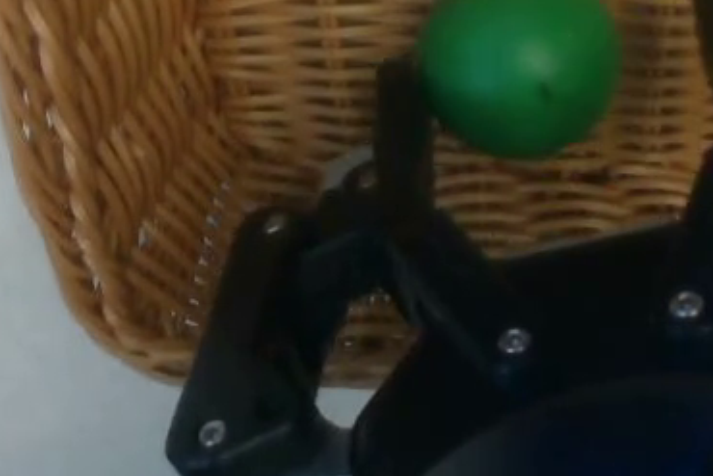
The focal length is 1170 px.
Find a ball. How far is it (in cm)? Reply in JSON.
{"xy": [519, 45], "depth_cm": 22.2}
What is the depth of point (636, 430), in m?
0.118
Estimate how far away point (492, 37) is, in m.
0.223
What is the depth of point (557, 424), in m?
0.122
